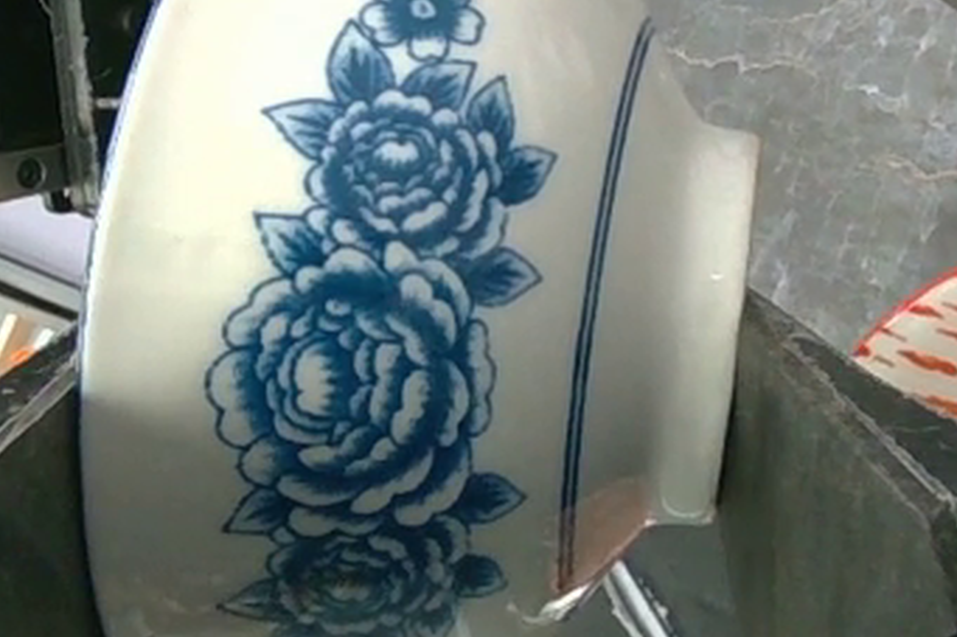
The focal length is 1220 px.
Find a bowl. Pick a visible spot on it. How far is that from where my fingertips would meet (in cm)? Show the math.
Where the fingertips would meet: pixel (435, 312), depth ≈ 15.0 cm
Bowl: pixel (425, 228), depth ≈ 11.0 cm
Forward = object depth - fingertip depth = 11.0 - 15.0 = -4.0 cm
Right of the fingertips ≈ -0.1 cm
Down from the fingertips ≈ -1.2 cm
Distance = √(forward² + right² + down²) = √((-4.0)² + (-0.1)² + (-1.2)²) = 4.2 cm
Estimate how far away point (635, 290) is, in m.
0.118
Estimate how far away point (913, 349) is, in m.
0.242
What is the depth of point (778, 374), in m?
0.113
